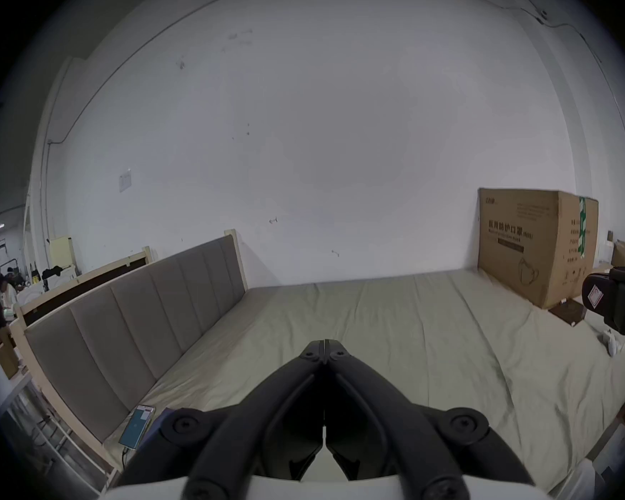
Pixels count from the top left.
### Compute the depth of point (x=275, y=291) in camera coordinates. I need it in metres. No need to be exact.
1.13 m

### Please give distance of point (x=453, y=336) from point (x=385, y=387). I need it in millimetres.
669 mm

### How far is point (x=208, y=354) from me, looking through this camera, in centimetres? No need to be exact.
62 cm

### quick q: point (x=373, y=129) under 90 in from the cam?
Yes

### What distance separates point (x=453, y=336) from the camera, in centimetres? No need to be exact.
52 cm

